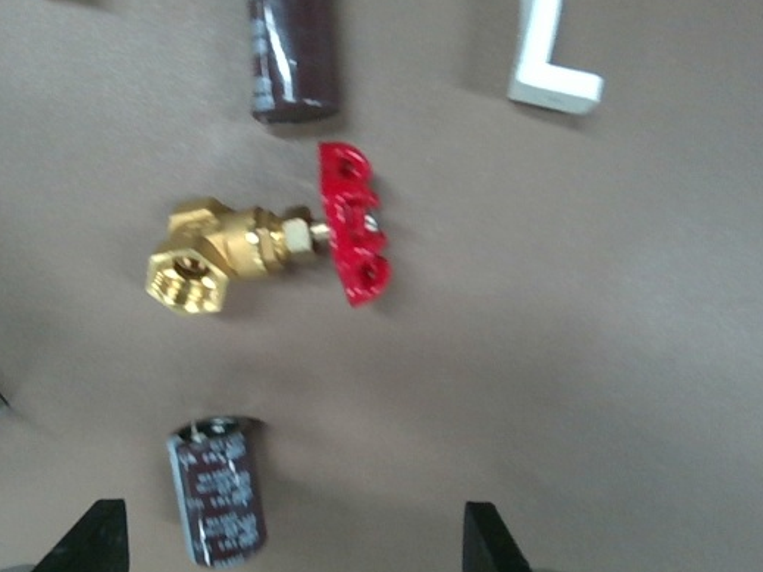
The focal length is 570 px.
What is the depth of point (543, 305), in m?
0.209
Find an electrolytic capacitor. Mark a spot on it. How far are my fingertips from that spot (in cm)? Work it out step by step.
Where the fingertips would meet: at (295, 533), depth ~ 16.4 cm
Electrolytic capacitor: at (218, 490), depth ~ 19.7 cm
Ahead = object depth - fingertip depth = 19.7 - 16.4 = 3.3 cm
Right of the fingertips ~ -2.9 cm
Down from the fingertips ~ -0.3 cm
Total distance = sqrt(ahead**2 + right**2 + down**2) = sqrt(3.3**2 + (-2.9)**2 + (-0.3)**2) = 4.4 cm
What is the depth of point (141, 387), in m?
0.219
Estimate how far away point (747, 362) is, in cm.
21.1
